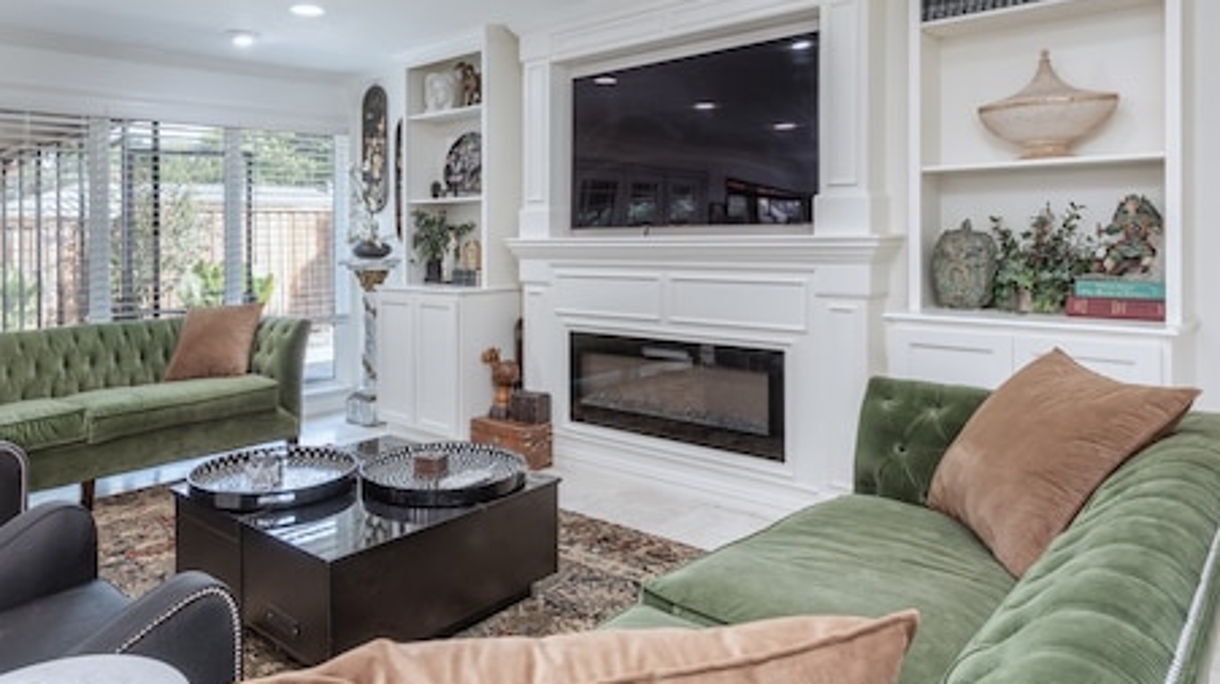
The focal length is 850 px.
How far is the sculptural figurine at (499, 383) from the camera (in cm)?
472.7
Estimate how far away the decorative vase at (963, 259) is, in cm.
323.8
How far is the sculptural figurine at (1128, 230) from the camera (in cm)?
291.8
